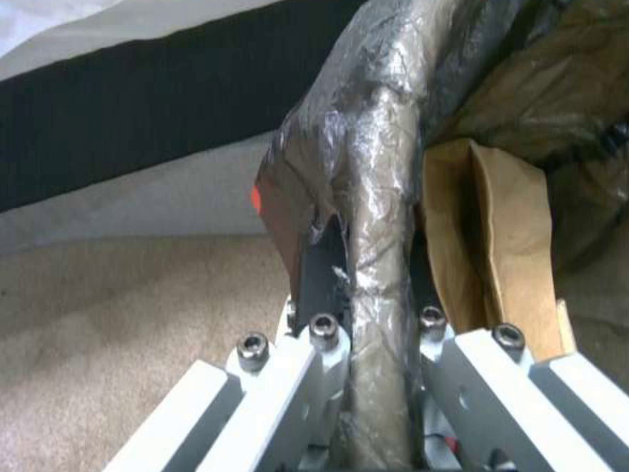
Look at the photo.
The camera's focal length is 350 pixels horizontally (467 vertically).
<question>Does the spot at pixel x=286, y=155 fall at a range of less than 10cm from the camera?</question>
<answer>Nope</answer>
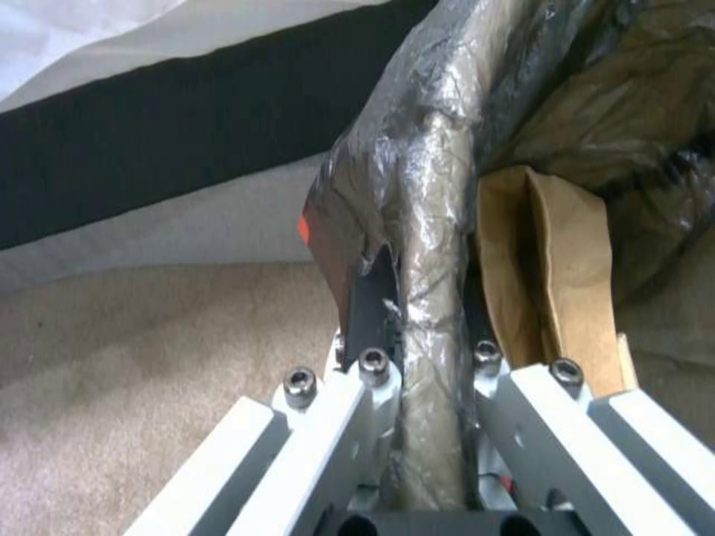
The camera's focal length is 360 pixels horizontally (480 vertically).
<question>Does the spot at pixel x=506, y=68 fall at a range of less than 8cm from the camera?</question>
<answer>Nope</answer>
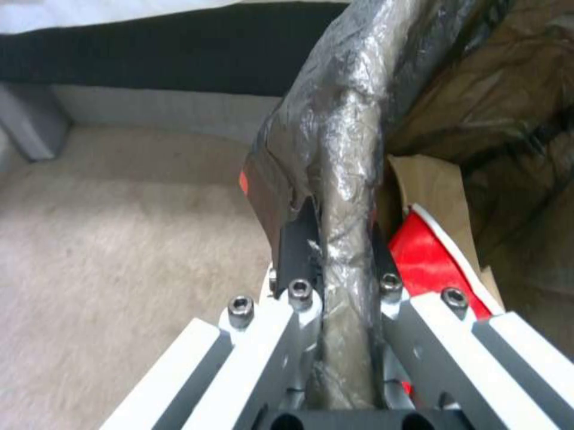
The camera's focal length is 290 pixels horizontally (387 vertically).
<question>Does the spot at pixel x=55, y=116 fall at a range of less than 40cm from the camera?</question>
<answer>Nope</answer>
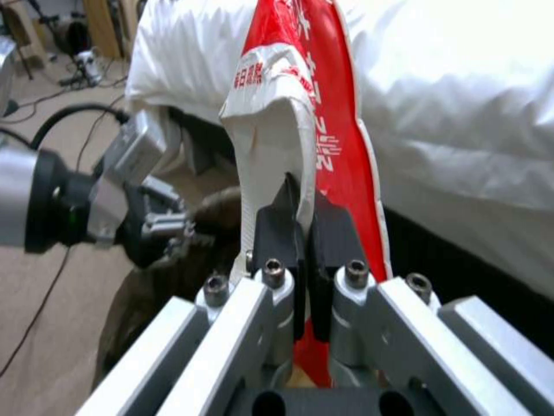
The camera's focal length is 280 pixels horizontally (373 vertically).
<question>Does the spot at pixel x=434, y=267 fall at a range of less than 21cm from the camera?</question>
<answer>Nope</answer>
